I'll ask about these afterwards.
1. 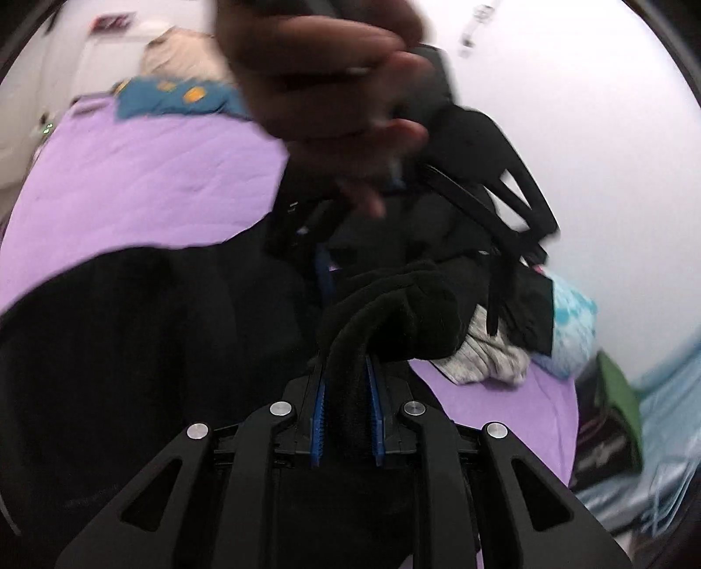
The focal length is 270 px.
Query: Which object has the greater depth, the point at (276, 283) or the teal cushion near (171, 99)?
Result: the teal cushion near (171, 99)
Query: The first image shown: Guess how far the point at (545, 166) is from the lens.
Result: around 799 millimetres
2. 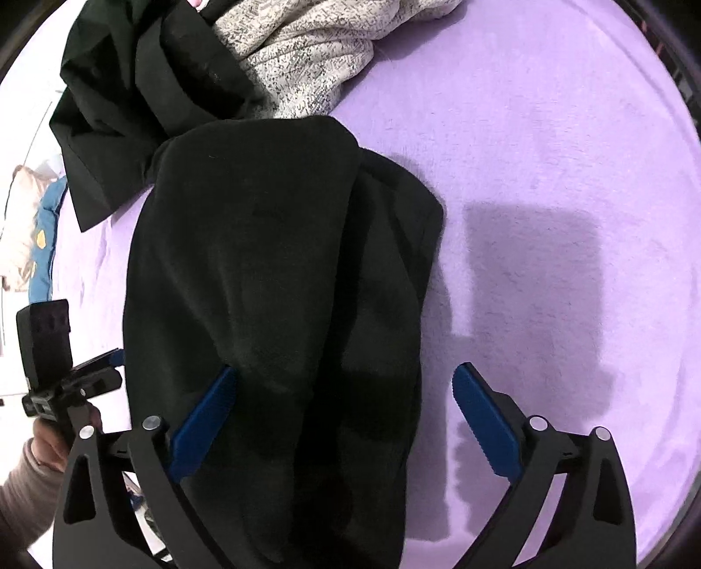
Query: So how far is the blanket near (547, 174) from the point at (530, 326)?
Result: around 97 millimetres
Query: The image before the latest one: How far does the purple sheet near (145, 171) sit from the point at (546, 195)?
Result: around 1337 millimetres
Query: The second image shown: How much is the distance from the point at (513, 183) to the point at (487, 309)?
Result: around 81 millimetres
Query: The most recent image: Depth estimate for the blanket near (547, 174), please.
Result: around 125 millimetres
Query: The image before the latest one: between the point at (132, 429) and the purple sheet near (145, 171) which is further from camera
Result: the purple sheet near (145, 171)
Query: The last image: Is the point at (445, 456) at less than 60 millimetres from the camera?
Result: nope
